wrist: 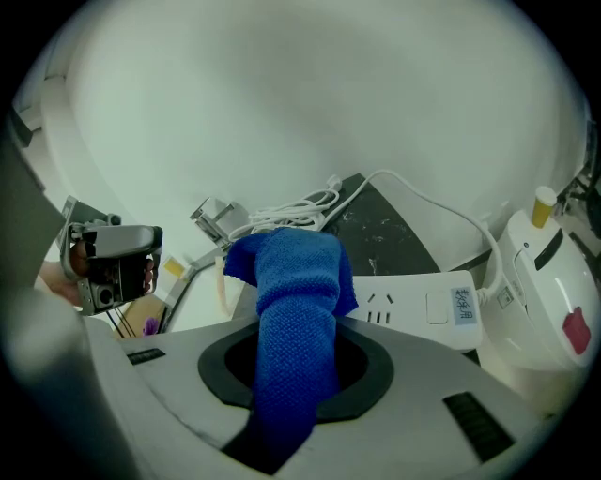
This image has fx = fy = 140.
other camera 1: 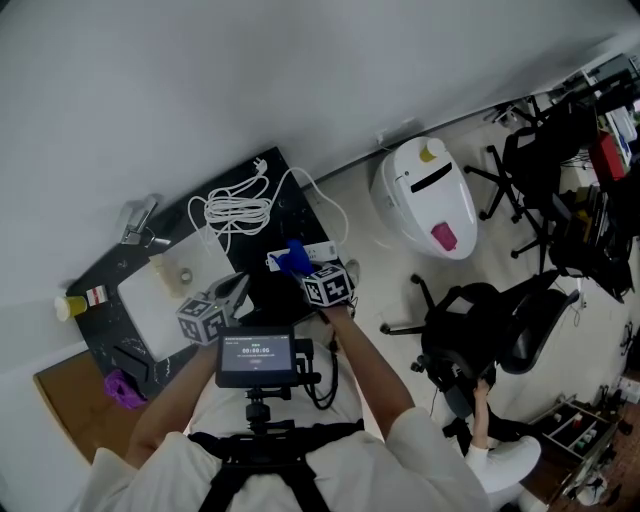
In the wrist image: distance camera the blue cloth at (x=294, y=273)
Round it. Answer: 8 centimetres.
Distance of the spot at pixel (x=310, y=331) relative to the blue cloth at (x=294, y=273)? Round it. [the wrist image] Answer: 3 centimetres.
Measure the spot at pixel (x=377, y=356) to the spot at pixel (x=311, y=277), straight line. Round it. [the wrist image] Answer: 5 centimetres.
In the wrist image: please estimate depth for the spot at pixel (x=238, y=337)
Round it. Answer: 6 centimetres.
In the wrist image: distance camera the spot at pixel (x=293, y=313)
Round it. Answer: 6 centimetres.
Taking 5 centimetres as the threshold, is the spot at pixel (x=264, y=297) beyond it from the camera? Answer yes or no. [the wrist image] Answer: Yes.
